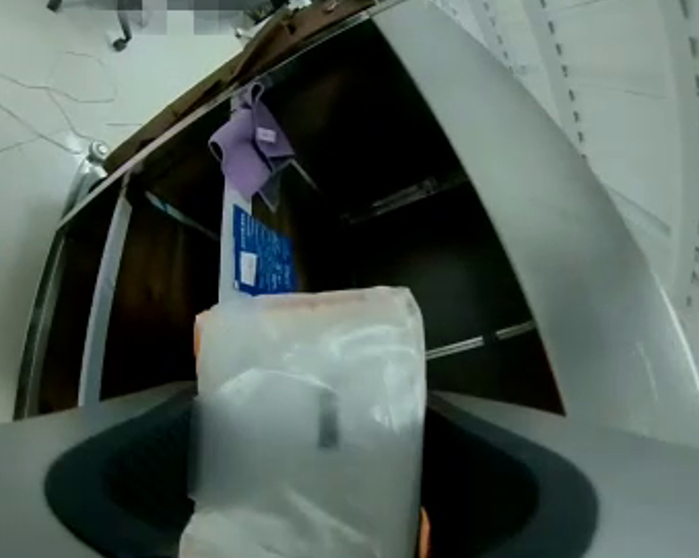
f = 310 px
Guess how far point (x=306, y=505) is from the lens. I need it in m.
0.083 m
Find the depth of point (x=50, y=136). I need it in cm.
66.6 cm
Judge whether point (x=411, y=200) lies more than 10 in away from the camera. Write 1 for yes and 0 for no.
1
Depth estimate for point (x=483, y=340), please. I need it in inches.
22.6 in
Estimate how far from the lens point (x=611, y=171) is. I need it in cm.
247.1 cm
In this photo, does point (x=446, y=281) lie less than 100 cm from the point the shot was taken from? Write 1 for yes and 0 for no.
1
